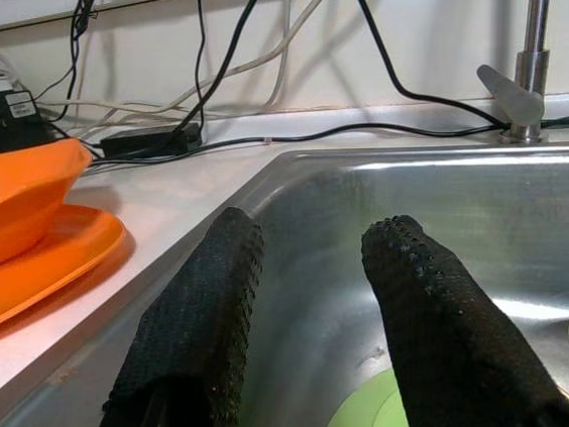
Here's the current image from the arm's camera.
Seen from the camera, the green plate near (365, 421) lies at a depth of 0.335m.
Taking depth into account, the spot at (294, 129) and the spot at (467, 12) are 0.245m apart.
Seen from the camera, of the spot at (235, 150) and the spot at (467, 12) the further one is the spot at (235, 150).
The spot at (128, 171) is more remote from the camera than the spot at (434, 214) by 0.089m.
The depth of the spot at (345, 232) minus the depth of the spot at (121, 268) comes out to 0.163m.
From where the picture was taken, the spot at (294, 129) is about 0.546m away.
